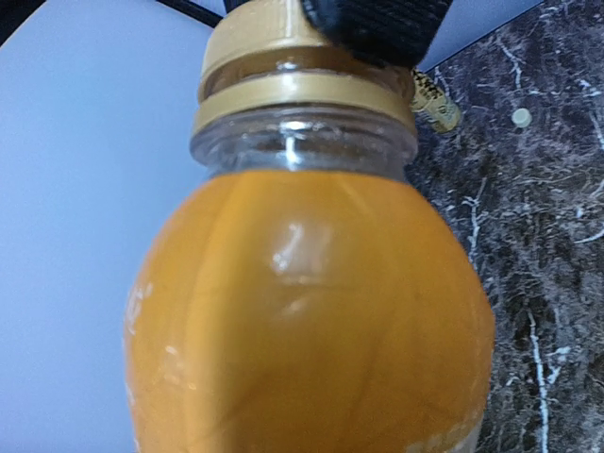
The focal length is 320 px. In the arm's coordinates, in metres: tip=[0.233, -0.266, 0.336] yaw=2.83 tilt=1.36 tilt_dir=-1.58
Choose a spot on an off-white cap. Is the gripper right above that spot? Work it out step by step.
Off-white cap: pixel (240, 54)
Going straight down, the gripper lands at: (557, 404)
Error right in the picture ≈ 0.063 m, after correcting for the viewing angle (in raw pixels, the point is left of the landing spot)
Error up in the picture ≈ 0.045 m
Picture right, in the arm's axes = (cos(yaw), sin(yaw)) = (cos(2.83), sin(2.83)) = (-0.952, 0.307)
Picture up, in the arm's axes = (-sin(yaw), cos(yaw)) = (-0.307, -0.952)
Move = error right * picture right + error up * picture up = 0.063 * (-0.952, 0.307) + 0.045 * (-0.307, -0.952) = (-0.074, -0.023) m
New position = tip + move = (0.233, -0.266) + (-0.074, -0.023) = (0.159, -0.289) m
Distance to move = sqrt((-0.074)^2 + (-0.023)^2) = 0.077 m
Lined up (within 0.02 m)? 0.077 >= 0.02, so no
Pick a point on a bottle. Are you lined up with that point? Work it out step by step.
Bottle: pixel (309, 315)
Going straight down, the gripper lands at: (557, 404)
Error right in the picture ≈ 0.051 m, after correcting for the viewing angle (in raw pixels, the point is left of the landing spot)
Error up in the picture ≈ -0.004 m
Picture right, in the arm's axes = (cos(yaw), sin(yaw)) = (cos(2.83), sin(2.83)) = (-0.952, 0.307)
Picture up, in the arm's axes = (-sin(yaw), cos(yaw)) = (-0.307, -0.952)
Move = error right * picture right + error up * picture up = 0.051 * (-0.952, 0.307) + (-0.004) * (-0.307, -0.952) = (-0.047, 0.019) m
New position = tip + move = (0.233, -0.266) + (-0.047, 0.019) = (0.186, -0.247) m
Distance to move = sqrt((-0.047)^2 + 0.019^2) = 0.051 m
Lined up (within 0.02 m)? 0.051 >= 0.02, so no
